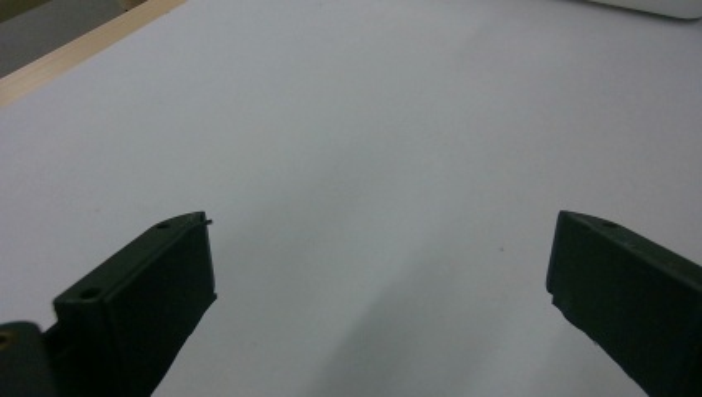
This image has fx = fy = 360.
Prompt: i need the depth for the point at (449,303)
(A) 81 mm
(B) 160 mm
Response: B

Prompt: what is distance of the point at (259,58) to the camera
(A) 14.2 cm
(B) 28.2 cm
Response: B

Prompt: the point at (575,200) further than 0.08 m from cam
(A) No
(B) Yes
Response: B

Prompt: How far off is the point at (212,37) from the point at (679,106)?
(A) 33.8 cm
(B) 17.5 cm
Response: A

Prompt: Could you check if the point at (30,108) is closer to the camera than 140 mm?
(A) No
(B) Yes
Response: A

